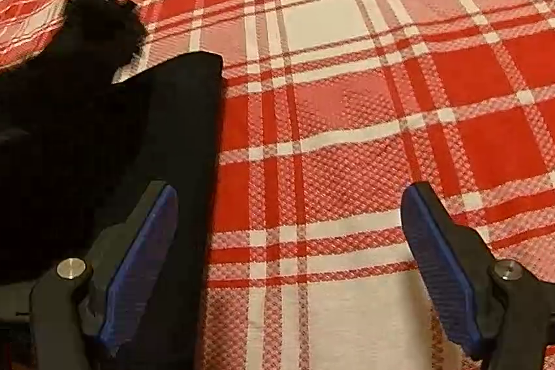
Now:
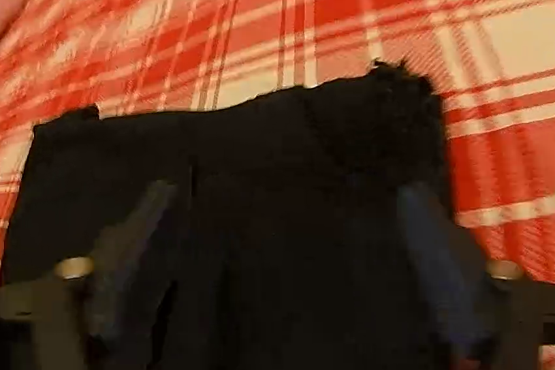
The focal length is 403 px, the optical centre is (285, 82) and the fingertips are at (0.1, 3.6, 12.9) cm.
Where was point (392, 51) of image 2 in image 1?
[207, 35]
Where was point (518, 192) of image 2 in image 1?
[280, 135]
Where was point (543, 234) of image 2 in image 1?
[297, 167]
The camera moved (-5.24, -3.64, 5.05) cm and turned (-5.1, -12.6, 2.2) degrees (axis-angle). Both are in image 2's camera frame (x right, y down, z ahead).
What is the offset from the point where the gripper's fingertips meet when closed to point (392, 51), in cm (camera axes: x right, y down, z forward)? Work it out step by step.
In image 1: (207, 35)
Lens distortion: small
With the camera's turn undone = (207, 35) rotated by (5.1, 12.6, -2.2) degrees = (294, 1)
Parallax in x = 294 − 392 = -98 px
Pixels from centre = 294 − 285 = 9 px
Depth = (focal length × move right − pixels from centre × move ahead) / parallax = (403 × (-5.24) − 9 × 5.05) / (-98) = (-2111.72 − 45.45) / (-98) = -2157.17 / (-98) = 22.0 cm
Right of the camera ≈ 6.0 cm
Down from the camera ≈ -1.8 cm
From the fingertips = (right, down, depth) − fingertips = (6.0, -1.8, 22.0) − (0.1, 3.6, 12.9) = (5.9, -5.4, 9.1) cm
Would the fingertips close on that exact spot? no
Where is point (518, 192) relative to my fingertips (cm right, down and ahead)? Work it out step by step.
In image 1: (280, 135)
Lens distortion: too large to triangulate
Estimated depth ≈ 13.6 cm
Right of the camera ≈ 9.2 cm
Down from the camera ≈ 4.3 cm
From the fingertips = (right, down, depth) − fingertips = (9.2, 4.3, 13.6) − (0.1, 3.6, 12.9) = (9.1, 0.7, 0.7) cm
Would the fingertips close on that exact spot? no
